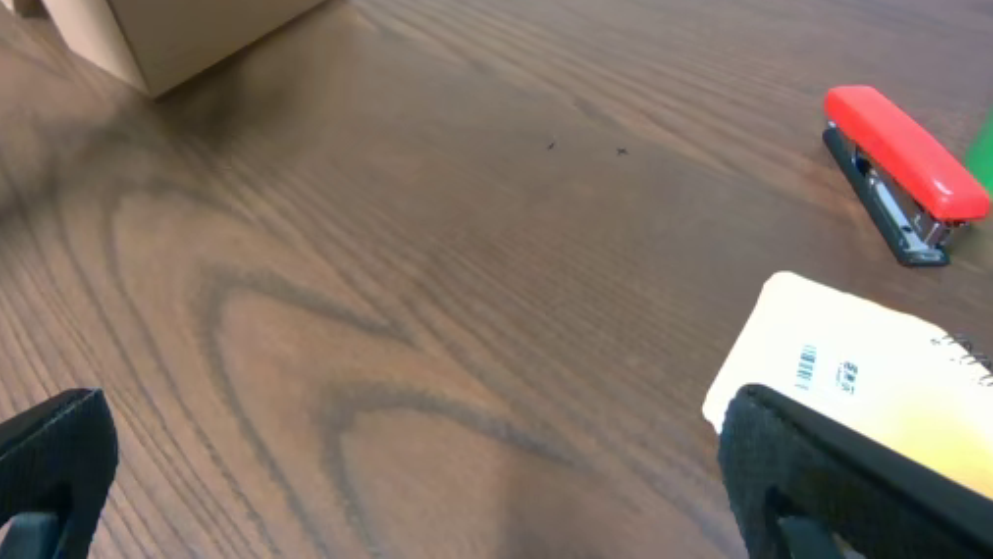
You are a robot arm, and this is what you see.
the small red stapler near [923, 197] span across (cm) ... 4
